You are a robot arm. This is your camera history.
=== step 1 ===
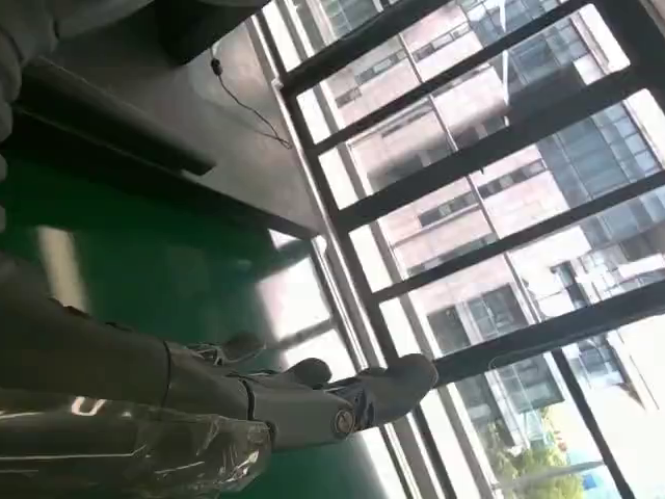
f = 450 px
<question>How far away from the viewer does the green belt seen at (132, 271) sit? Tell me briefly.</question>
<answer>Around 0.46 m.</answer>
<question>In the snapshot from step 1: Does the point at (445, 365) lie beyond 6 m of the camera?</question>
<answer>No.</answer>
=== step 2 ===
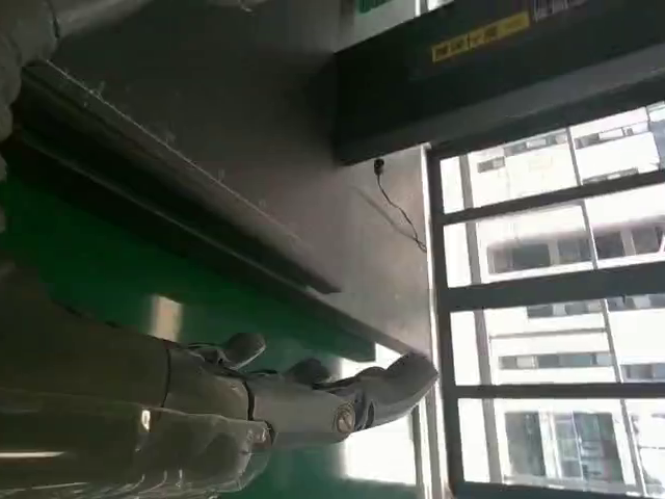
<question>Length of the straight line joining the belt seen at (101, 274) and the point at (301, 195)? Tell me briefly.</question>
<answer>Around 0.19 m.</answer>
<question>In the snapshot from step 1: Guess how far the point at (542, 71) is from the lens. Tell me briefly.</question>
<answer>Approximately 3.10 m.</answer>
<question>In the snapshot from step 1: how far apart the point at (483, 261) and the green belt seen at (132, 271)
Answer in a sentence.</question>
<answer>The distance is about 2.93 m.</answer>
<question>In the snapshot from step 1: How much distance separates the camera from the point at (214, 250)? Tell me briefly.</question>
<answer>0.62 m, roughly.</answer>
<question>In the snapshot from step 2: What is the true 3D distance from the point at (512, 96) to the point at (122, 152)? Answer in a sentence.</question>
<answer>The distance is about 0.35 m.</answer>
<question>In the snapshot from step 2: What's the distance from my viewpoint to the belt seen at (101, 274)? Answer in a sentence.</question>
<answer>That's 0.32 m.</answer>
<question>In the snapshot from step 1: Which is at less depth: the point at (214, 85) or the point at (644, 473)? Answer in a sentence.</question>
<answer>I'd say the point at (214, 85).</answer>
